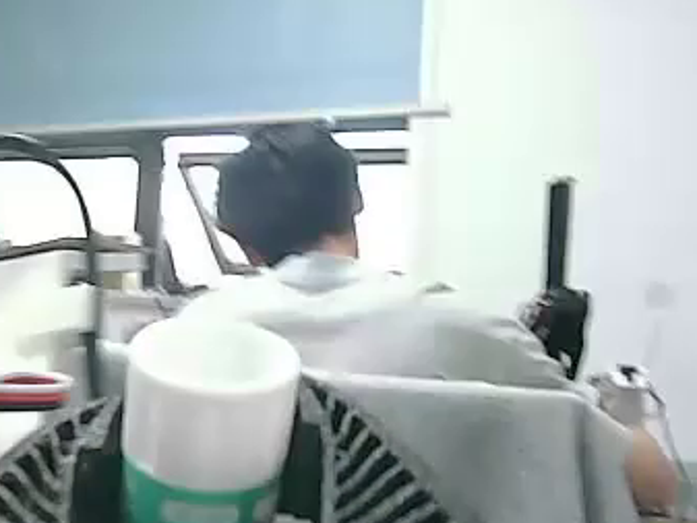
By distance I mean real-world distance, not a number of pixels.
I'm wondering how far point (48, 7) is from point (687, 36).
1.66 metres
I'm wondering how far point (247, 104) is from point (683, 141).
0.97 metres
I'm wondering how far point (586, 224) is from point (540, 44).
0.38 metres
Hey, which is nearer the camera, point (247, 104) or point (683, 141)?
point (683, 141)
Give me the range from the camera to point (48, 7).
2.54 metres
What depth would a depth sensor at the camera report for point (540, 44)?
1.93 metres
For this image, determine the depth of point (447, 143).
2.02 metres
